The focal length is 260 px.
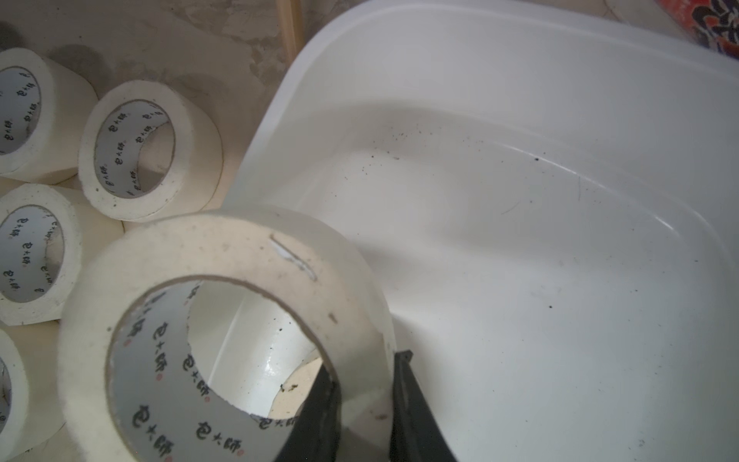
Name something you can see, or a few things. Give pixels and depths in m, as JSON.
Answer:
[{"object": "storage box", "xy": [520, 240], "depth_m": 0.206}, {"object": "art tape roll", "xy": [239, 247], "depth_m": 0.072}]

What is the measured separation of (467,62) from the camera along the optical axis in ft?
0.528

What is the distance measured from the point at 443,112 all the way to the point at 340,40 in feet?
0.305

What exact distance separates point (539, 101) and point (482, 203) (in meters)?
0.075

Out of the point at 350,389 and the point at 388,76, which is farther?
the point at 388,76

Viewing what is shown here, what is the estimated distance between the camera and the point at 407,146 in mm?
225

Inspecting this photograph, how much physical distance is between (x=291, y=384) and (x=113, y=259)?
14.4 cm

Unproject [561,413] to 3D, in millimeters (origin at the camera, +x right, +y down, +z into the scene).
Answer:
(146, 128, 192)

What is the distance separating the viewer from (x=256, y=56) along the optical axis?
26.0 cm

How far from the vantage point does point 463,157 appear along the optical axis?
0.217 meters

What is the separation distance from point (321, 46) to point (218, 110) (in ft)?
0.512

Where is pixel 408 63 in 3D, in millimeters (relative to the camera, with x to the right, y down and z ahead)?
(29, -103, 174)

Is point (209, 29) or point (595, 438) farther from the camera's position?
point (209, 29)

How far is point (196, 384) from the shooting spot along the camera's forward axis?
0.374ft

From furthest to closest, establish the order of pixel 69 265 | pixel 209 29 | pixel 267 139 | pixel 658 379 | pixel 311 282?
pixel 209 29
pixel 69 265
pixel 658 379
pixel 267 139
pixel 311 282

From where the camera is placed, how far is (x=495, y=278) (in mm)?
207

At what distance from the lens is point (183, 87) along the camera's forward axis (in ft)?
0.884

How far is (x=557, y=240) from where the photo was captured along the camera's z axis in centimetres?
20.2
